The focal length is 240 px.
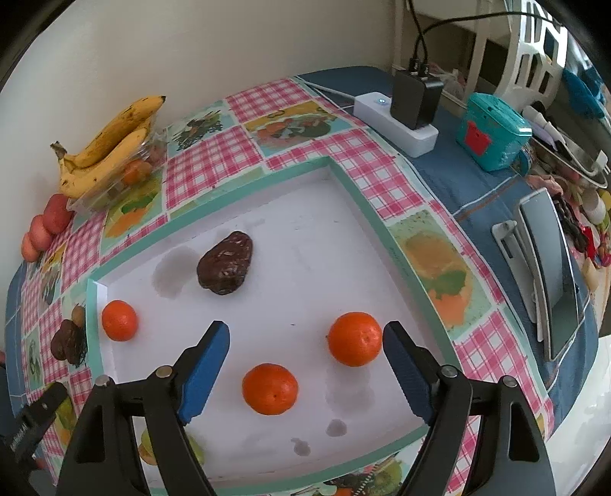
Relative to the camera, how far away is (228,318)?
178 mm

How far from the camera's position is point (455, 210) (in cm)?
19.9

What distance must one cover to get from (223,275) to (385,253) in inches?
4.85

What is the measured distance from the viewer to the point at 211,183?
236mm

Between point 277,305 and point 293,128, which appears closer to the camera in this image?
point 277,305

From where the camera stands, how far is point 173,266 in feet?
0.667

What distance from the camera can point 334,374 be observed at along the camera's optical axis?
0.505ft

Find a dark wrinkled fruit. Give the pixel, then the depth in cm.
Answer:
(225, 263), 16.5 cm

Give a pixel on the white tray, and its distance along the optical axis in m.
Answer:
(306,229), 0.202 m

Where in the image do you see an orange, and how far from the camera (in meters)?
[355, 338], 0.135 meters

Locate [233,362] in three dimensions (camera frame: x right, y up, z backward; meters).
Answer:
(-0.054, -0.078, -0.164)

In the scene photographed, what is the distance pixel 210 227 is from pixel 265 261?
0.070 m

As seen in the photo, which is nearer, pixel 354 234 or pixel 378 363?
pixel 378 363

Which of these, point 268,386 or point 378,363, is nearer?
point 268,386

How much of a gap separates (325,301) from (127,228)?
0.254m

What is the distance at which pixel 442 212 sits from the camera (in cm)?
20.1

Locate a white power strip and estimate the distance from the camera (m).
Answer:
(393, 121), 0.226 m

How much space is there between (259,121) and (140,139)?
178 millimetres

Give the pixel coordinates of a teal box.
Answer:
(492, 129)

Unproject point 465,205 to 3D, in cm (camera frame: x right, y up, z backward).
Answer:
(17.0, 5.9, -20.0)

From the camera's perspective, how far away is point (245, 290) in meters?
0.186

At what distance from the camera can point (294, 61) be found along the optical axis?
330 millimetres
